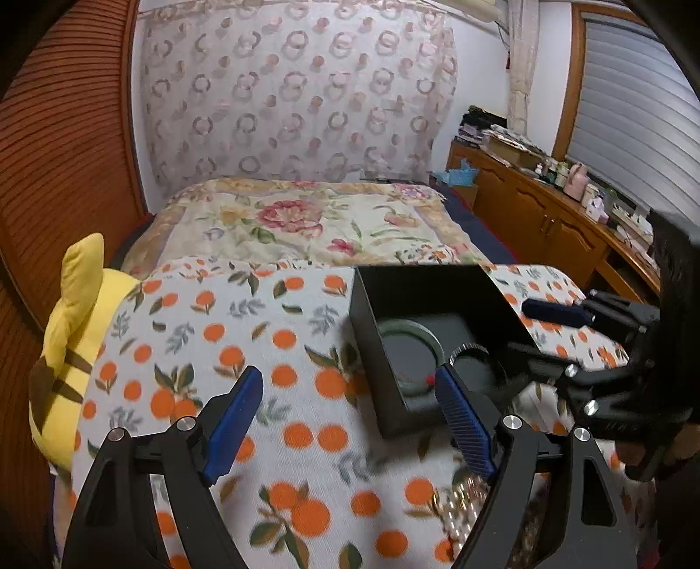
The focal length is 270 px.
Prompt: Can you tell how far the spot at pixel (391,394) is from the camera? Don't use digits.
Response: Fifteen centimetres.

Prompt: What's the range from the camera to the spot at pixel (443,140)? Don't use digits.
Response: One hundred eighty-seven centimetres.

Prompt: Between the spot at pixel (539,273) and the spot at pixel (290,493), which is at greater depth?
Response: The spot at pixel (539,273).

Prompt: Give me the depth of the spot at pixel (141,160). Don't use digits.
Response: One hundred thirty-two centimetres.

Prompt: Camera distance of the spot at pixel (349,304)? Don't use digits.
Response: Twenty-five centimetres.

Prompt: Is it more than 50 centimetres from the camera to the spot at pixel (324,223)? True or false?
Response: True.

